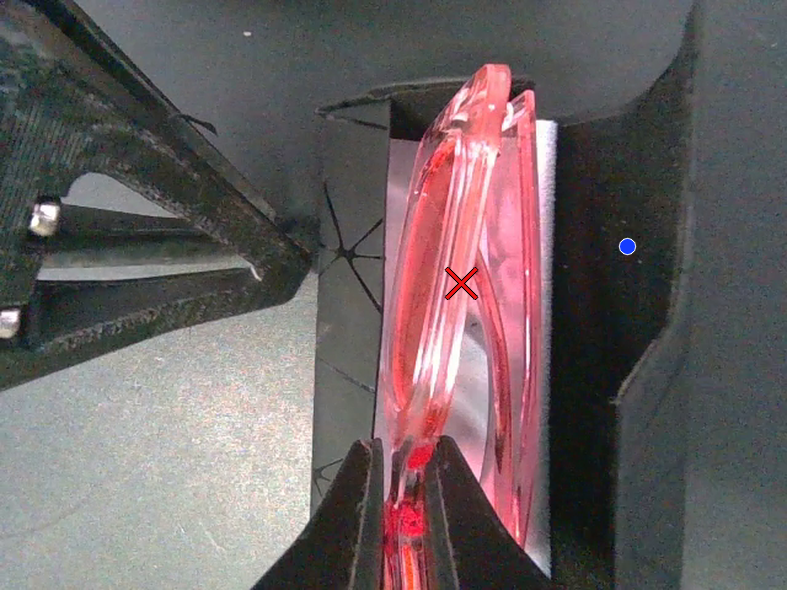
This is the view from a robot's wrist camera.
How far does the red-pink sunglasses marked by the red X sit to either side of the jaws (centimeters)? Roughly 1.1 centimetres to the right.
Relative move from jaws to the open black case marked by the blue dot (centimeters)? 5.5 centimetres to the right, 3.1 centimetres up and 4.1 centimetres forward, gripper frame.
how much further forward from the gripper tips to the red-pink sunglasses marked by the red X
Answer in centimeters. Approx. 1.2 centimetres.
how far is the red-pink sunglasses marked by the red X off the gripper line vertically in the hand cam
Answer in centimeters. Jog 3.4 centimetres up.
